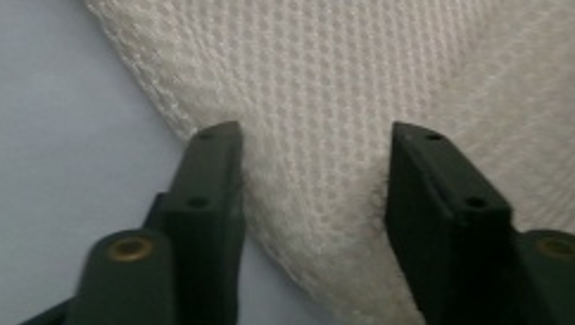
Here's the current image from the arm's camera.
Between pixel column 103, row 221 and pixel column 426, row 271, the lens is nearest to pixel column 426, row 271.
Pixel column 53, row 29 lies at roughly 9cm from the camera.
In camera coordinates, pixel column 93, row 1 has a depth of 10cm.
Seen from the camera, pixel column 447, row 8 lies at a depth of 18cm.
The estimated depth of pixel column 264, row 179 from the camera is 10cm.
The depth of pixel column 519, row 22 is 18cm.
